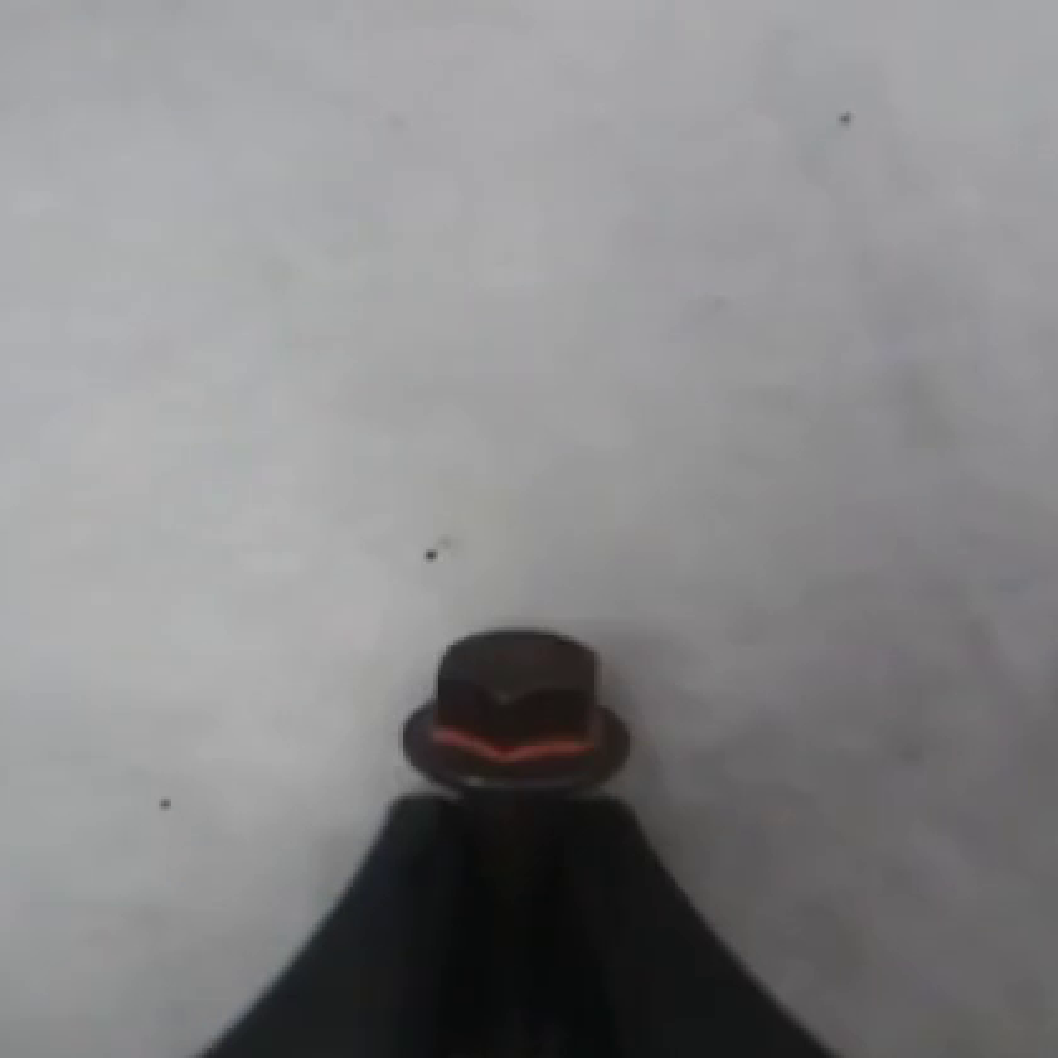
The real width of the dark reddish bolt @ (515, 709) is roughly 1.8 cm.
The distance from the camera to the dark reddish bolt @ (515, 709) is 10.8 cm.
